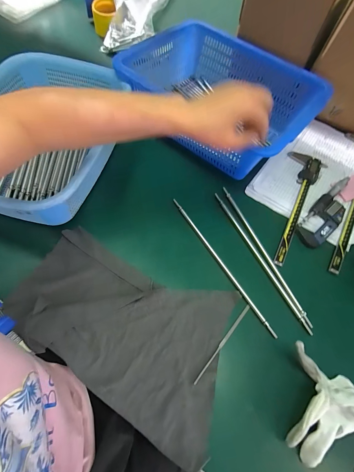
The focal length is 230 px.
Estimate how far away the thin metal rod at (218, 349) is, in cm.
32.8
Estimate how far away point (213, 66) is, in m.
0.427
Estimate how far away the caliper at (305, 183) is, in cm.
43.8
